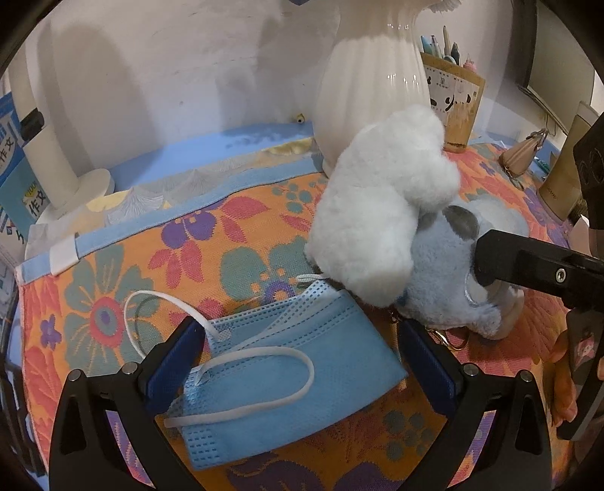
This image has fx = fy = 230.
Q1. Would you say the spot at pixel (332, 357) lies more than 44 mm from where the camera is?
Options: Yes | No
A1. Yes

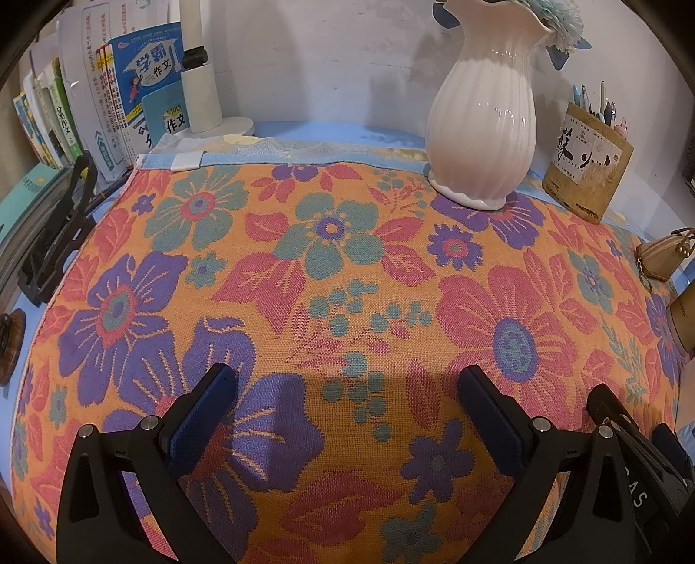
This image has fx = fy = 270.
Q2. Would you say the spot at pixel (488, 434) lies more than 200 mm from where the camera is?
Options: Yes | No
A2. No

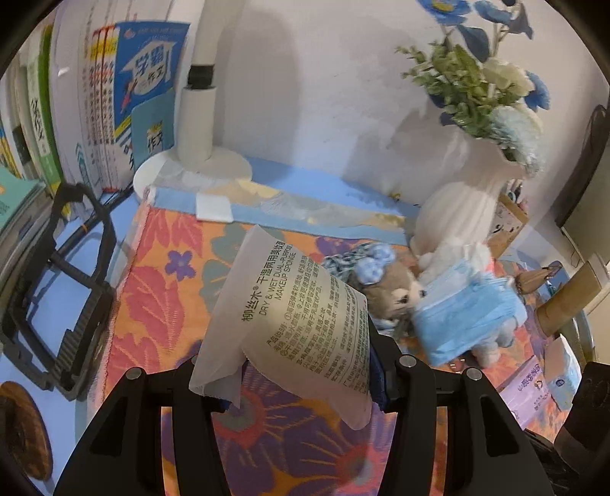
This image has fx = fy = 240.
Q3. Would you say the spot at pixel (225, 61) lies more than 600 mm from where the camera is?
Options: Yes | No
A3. No

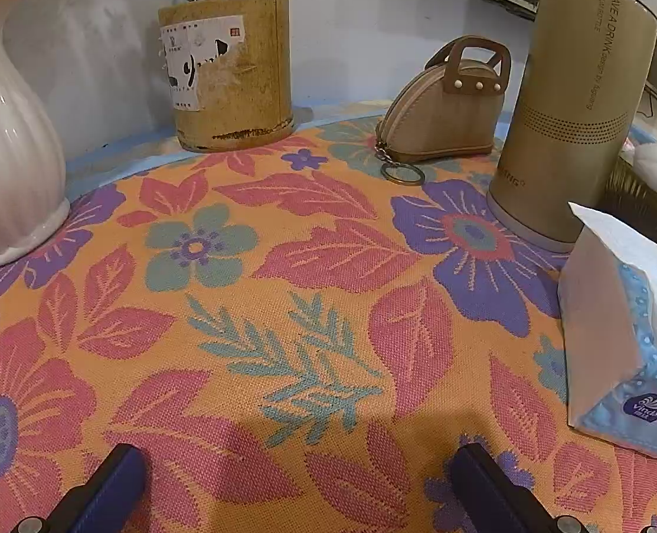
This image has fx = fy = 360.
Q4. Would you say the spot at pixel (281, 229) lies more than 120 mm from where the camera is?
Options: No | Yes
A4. Yes

